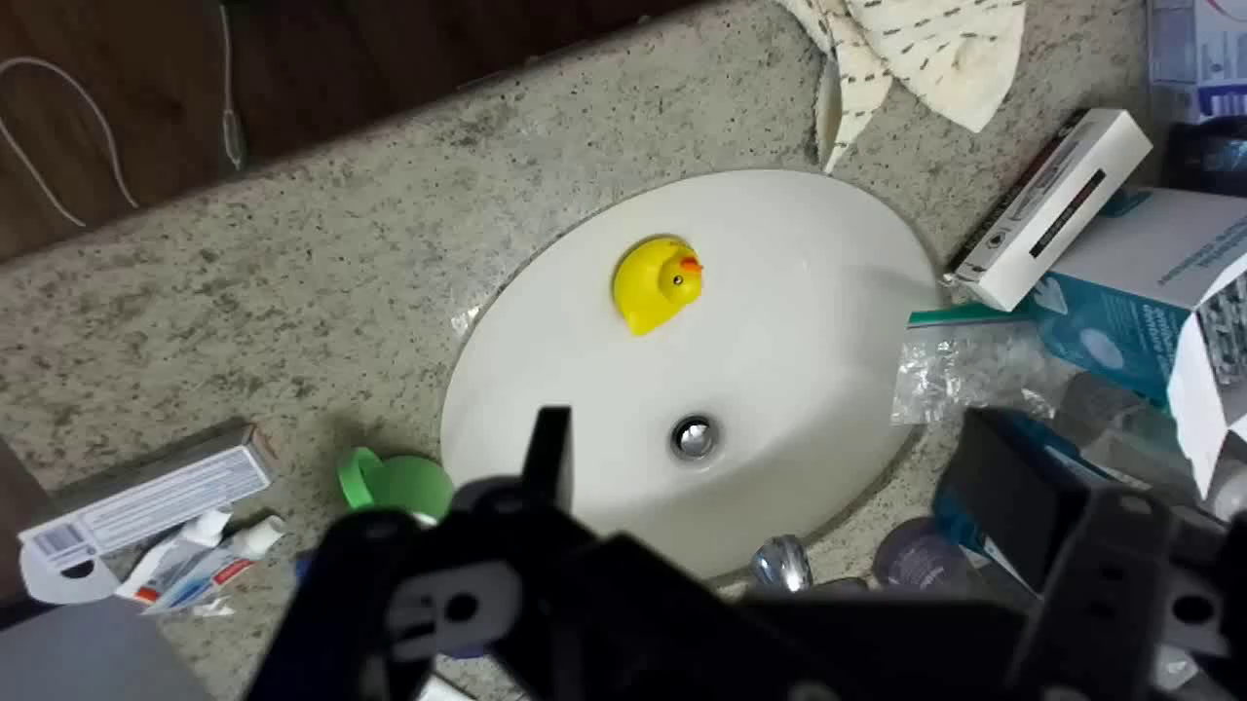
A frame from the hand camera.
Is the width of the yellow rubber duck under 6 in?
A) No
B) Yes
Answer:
B
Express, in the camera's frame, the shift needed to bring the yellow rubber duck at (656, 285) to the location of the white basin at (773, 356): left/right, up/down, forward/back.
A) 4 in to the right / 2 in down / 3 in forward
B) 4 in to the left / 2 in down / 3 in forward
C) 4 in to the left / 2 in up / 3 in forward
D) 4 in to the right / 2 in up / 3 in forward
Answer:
A
